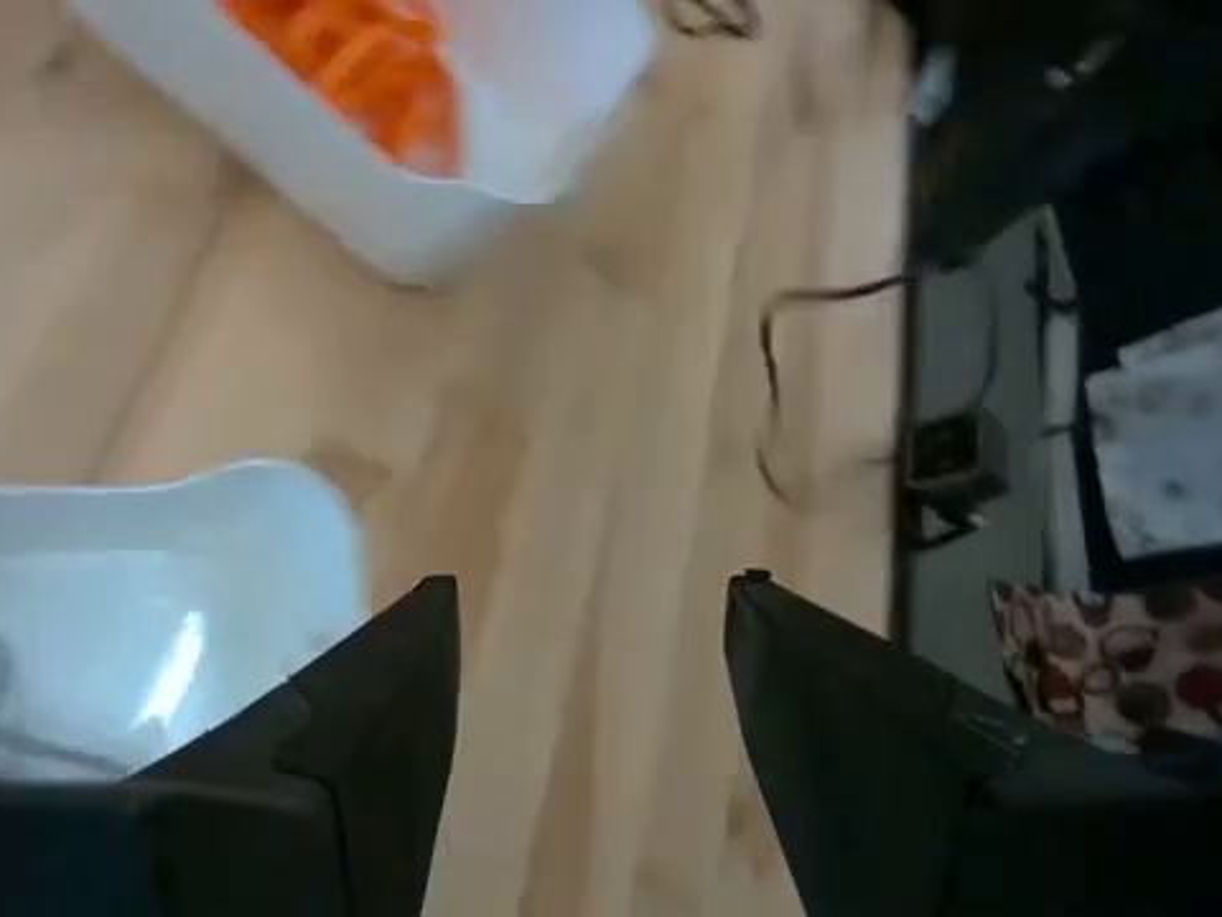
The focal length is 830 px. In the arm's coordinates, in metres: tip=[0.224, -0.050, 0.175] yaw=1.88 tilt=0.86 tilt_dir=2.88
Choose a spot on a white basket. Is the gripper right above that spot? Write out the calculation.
White basket: pixel (546, 54)
Where the gripper would land: (239, 700)
Error right in the picture: about 0.089 m
Error up in the picture: about 0.274 m
Picture right, in the arm's axes = (cos(yaw), sin(yaw)) = (cos(1.88), sin(1.88)) = (-0.304, 0.953)
Picture up, in the arm's axes = (-sin(yaw), cos(yaw)) = (-0.953, -0.304)
Move = error right * picture right + error up * picture up = 0.089 * (-0.304, 0.953) + 0.274 * (-0.953, -0.304) = (-0.288, 0.002) m
Goal = tip + move = (0.224, -0.050) + (-0.288, 0.002) = (-0.064, -0.048) m
Distance to move = sqrt((-0.288)^2 + 0.002^2) = 0.288 m
Lined up (within 0.02 m)? 0.288 >= 0.02, so no
